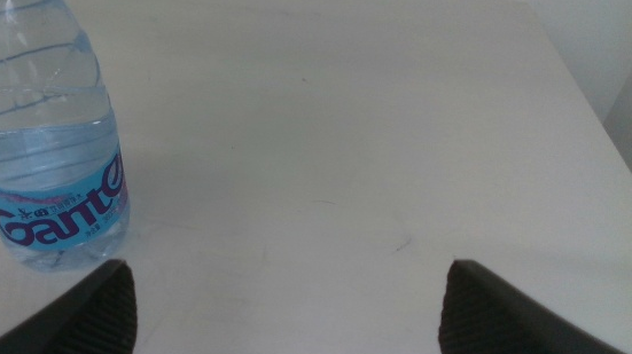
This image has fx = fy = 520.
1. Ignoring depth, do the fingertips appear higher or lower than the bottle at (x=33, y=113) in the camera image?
Lower
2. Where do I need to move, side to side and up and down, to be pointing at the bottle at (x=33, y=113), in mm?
99 mm to the left and 15 mm up
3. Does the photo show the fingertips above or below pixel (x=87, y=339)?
Above
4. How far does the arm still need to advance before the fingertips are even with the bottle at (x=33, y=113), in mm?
About 98 mm
